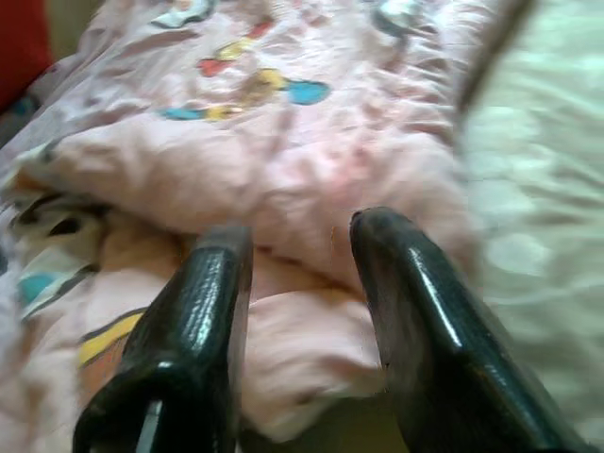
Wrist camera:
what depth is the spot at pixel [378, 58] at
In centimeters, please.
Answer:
25.3 cm.
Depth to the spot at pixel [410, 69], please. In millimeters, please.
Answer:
228 mm.
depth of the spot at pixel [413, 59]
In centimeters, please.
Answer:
23.5 cm.
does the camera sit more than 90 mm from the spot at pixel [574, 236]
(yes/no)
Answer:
Yes.
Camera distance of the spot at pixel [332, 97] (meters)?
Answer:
0.253 m.
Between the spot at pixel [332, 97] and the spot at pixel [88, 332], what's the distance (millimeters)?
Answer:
197 mm.
